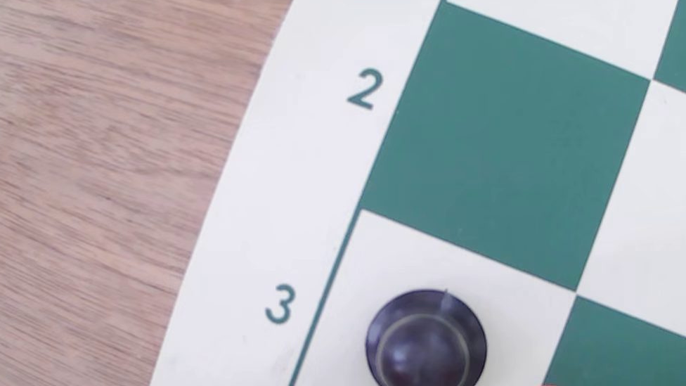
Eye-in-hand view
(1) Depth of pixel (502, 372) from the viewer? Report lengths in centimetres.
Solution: 13.3 cm
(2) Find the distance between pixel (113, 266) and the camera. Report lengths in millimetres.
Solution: 145 mm
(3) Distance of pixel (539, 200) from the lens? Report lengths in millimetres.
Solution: 136 mm
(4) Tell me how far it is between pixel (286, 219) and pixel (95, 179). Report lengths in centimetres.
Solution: 3.6 cm
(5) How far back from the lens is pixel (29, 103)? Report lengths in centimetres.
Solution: 15.1 cm
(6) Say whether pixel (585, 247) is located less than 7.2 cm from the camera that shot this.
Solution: no
